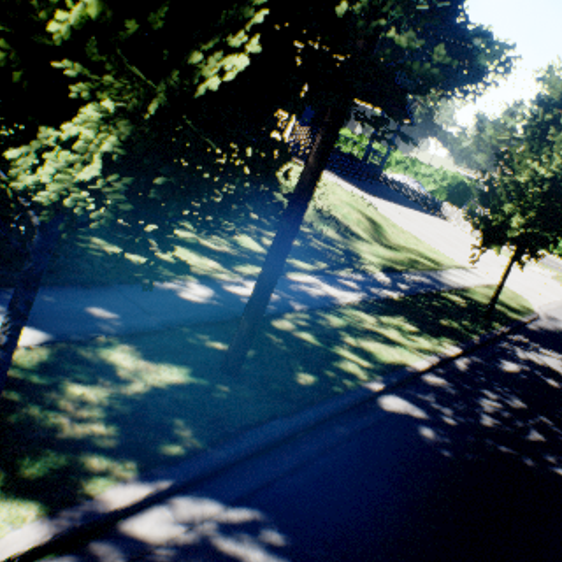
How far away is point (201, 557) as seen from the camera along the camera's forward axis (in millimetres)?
4448

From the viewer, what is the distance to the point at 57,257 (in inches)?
328

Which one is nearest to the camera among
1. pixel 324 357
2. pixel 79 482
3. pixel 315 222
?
pixel 79 482

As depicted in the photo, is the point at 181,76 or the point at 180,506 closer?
the point at 181,76

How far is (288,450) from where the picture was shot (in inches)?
237

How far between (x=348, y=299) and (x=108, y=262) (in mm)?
4566

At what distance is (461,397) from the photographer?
29.1 ft

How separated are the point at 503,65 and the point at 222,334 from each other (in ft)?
240

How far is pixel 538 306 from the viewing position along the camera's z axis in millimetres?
19244

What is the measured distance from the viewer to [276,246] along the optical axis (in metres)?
6.27

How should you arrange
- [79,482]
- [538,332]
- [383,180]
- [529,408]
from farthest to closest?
[383,180], [538,332], [529,408], [79,482]

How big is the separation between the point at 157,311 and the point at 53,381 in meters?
2.18

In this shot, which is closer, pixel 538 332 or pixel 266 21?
pixel 266 21

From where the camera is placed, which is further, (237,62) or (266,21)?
(266,21)

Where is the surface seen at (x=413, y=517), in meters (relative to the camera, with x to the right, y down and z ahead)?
(1.33, 2.26, 5.66)

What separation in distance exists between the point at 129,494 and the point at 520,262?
11159 millimetres

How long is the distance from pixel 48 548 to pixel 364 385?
448 centimetres

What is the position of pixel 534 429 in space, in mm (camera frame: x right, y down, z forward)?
(4044, 2340, 8731)

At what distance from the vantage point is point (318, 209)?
58.7ft

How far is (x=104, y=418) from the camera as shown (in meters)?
5.32

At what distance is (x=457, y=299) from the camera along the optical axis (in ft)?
48.9

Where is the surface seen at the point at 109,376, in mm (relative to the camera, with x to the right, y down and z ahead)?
(-1579, 871, 5932)

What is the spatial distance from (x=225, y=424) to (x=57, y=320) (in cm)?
221
